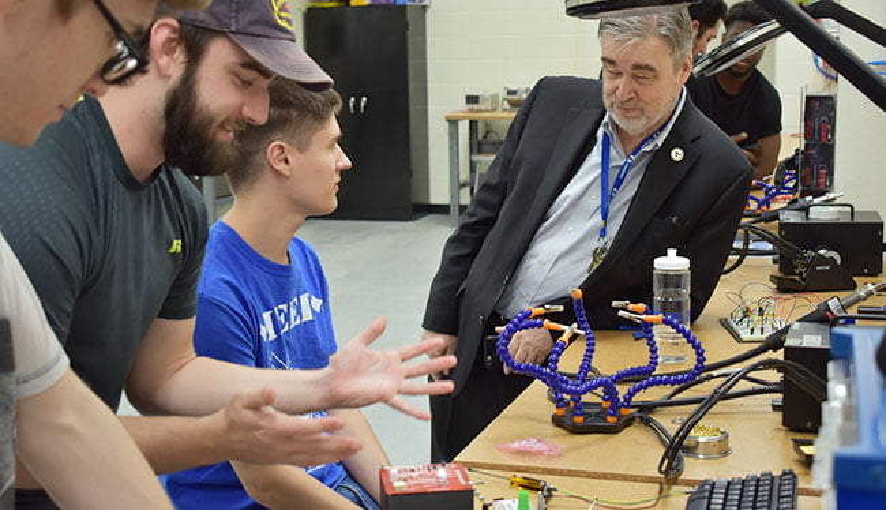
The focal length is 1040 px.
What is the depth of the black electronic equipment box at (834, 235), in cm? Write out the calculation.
Edge pixels: (777, 231), (883, 231)
True size ≈ 28.2 cm
Size in pixels = 883 − 777 = 106 px
Distance = focal length × true size / size in pixels = 1040 × 28.2 / 106 = 276.7 cm
